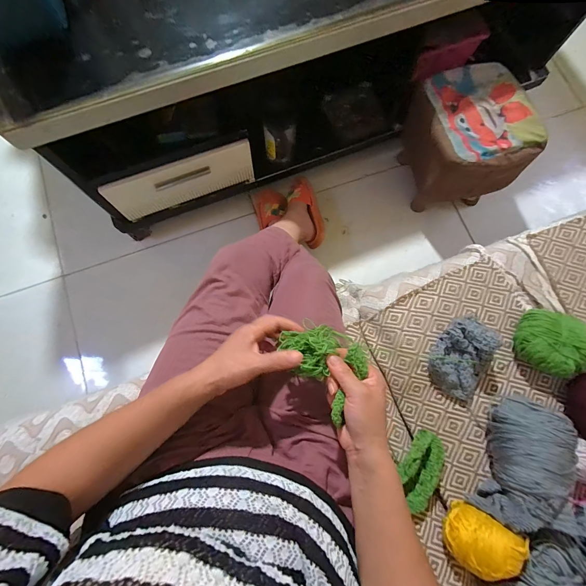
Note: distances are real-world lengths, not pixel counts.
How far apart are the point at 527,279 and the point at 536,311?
0.213ft

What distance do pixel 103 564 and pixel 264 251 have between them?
1.517ft

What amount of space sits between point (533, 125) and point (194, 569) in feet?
3.19

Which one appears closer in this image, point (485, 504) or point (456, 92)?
point (485, 504)

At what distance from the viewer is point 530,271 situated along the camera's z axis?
1.611 feet

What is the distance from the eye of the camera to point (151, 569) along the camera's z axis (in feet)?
0.65

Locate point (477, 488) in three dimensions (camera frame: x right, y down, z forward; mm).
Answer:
(263, 279, 429)

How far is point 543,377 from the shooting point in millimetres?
451

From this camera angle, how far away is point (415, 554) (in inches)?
11.14

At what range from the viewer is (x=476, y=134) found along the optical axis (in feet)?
2.26

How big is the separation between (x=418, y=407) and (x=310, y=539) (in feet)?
0.88

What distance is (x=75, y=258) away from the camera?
0.85 m

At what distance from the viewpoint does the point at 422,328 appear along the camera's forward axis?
0.48 m

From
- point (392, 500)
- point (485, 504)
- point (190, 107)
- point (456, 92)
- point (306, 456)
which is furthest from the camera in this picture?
point (456, 92)

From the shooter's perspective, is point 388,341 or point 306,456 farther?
point 388,341

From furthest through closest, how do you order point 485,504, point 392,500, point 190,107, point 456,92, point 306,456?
point 456,92 > point 190,107 > point 485,504 > point 306,456 > point 392,500

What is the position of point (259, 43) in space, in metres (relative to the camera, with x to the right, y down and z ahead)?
(-0.059, -0.437, 0.527)

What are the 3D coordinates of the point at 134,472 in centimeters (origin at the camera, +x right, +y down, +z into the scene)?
(-17.2, 19.5, 32.6)

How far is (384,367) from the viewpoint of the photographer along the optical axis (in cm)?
49.0

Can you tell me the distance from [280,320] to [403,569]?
267mm

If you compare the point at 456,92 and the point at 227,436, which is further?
the point at 456,92

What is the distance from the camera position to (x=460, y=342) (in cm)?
44.2

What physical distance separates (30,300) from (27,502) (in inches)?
29.80
